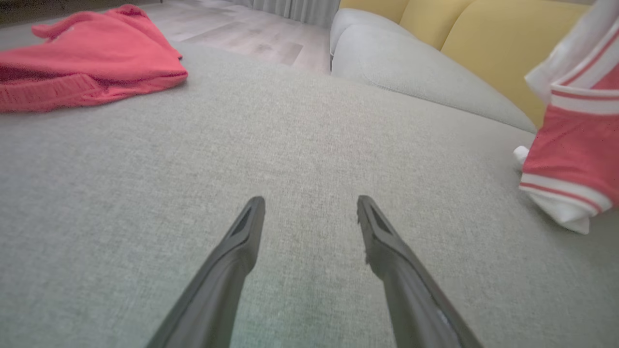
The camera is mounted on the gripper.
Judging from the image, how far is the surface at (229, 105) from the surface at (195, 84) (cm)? I get 6.0 centimeters.
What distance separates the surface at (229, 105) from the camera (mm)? 236 millimeters, roughly.
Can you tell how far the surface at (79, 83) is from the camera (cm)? It's roughly 18.7 centimeters from the lens.
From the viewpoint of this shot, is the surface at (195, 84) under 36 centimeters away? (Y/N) Y.
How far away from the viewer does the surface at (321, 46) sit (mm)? It's 2266 millimeters away.
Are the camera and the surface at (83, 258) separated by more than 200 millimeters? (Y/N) N.
